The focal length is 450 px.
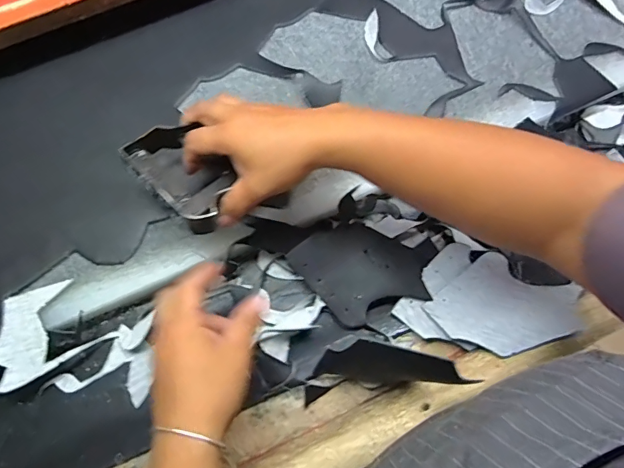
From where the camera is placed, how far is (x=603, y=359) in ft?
0.856

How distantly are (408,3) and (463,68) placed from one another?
0.339 ft

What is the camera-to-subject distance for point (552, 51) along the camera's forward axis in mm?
523

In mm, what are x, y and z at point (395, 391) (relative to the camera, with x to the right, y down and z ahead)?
(79, 150, 431)

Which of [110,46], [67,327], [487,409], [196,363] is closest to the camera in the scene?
[487,409]

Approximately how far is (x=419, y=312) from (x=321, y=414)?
13.8 centimetres

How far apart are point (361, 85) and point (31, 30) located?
0.341 meters

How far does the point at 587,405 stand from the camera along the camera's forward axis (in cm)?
23.1

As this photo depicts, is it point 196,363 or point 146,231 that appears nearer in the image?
point 196,363

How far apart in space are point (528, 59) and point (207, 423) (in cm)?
50.4

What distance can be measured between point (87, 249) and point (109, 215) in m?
0.040

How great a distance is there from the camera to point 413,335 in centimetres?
45.1

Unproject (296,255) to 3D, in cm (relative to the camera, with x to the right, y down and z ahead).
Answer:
(-1.7, 2.2, 45.9)

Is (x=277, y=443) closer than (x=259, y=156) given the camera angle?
No

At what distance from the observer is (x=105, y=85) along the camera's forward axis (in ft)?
1.597

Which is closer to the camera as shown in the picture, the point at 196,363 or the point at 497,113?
the point at 196,363

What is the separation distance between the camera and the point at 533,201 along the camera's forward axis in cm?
32.8

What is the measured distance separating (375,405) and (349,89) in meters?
0.328

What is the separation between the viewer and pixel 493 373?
0.414 metres

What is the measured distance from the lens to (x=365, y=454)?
387mm

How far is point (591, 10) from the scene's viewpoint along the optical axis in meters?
0.541

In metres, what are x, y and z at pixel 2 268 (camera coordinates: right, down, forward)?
(-0.303, 0.034, 0.426)

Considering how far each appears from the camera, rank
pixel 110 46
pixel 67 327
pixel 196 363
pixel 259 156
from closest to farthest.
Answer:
pixel 196 363, pixel 259 156, pixel 67 327, pixel 110 46
